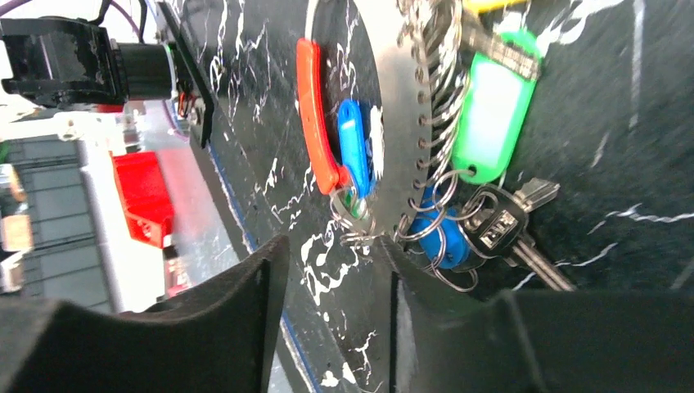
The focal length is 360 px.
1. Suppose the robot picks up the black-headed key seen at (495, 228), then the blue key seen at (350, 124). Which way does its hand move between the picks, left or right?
left
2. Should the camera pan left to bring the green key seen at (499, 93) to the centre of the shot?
no
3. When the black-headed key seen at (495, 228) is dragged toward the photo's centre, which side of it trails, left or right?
right
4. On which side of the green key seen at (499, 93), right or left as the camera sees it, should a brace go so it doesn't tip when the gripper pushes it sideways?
right
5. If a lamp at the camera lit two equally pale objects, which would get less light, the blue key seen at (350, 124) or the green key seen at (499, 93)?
the blue key
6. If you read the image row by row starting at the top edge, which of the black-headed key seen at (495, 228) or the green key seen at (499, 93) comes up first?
the green key
